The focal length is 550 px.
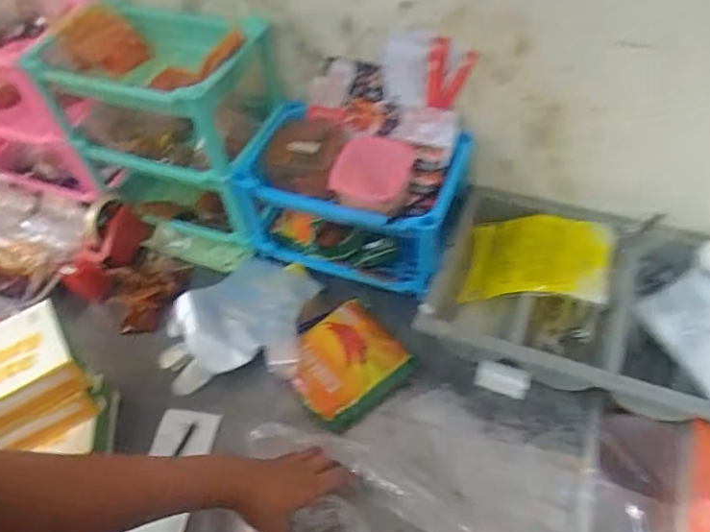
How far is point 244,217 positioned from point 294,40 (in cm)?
28.2

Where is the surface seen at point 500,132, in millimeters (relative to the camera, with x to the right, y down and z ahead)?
(207, -191, 786)

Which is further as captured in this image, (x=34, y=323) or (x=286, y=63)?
(x=286, y=63)

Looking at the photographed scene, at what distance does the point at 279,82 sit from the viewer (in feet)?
2.884

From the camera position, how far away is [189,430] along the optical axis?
759mm

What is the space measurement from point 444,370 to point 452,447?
0.110m

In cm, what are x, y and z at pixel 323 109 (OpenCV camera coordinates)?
(-4.8, -23.9, 84.3)

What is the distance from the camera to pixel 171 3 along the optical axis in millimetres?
800

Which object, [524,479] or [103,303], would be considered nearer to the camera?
[524,479]

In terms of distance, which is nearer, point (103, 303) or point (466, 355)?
point (466, 355)

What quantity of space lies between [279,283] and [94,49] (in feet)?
1.462

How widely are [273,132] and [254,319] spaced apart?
0.285m

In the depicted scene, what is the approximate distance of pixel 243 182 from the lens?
2.576ft

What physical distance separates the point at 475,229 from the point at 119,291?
1.864 ft

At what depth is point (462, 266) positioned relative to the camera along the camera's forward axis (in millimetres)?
802

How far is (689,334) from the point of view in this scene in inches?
27.54

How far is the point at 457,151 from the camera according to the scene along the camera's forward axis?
80.4 centimetres

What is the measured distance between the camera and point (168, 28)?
0.811 m

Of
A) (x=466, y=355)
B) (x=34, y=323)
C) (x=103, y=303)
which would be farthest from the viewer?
(x=103, y=303)

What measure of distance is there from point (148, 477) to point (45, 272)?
1.583ft

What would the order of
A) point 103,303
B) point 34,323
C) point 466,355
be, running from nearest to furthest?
point 34,323 < point 466,355 < point 103,303

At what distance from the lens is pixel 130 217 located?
0.935 metres

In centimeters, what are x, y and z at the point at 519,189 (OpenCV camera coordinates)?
(24.9, -11.5, 83.2)
